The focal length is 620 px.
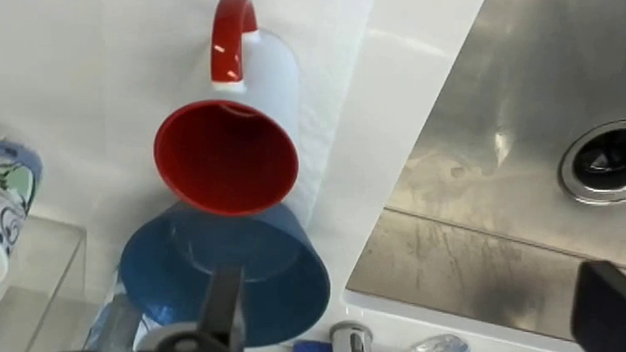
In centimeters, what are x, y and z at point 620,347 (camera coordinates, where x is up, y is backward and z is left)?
(-3.8, -13.7, -6.8)

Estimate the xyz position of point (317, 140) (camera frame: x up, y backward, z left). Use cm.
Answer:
(2.8, -49.4, -0.3)

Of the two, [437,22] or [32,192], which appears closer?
[437,22]

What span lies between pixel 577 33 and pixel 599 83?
0.219ft

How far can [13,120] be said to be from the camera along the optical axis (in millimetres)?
508

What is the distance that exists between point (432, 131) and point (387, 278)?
179 mm

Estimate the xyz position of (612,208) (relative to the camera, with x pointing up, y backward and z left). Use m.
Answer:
(-0.040, -0.752, -0.361)

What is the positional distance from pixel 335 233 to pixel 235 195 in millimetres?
169

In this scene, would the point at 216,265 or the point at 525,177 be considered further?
the point at 525,177

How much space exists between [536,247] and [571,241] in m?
0.043

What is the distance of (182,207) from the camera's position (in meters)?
0.489

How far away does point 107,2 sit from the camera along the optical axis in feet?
1.438

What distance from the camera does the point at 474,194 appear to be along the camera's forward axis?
0.748 metres

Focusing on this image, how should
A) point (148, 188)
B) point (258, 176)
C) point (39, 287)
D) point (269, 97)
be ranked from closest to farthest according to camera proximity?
1. point (269, 97)
2. point (258, 176)
3. point (148, 188)
4. point (39, 287)

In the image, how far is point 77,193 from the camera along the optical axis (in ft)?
1.822

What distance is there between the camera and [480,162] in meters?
0.713

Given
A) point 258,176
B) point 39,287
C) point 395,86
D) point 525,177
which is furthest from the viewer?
point 525,177

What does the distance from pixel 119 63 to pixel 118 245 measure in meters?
0.203

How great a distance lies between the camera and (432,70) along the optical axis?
1.479 ft

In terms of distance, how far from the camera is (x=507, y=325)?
0.740 meters

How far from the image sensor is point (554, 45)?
0.616 m

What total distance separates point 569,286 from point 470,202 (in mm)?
179

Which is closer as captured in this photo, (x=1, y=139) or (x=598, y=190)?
(x=1, y=139)
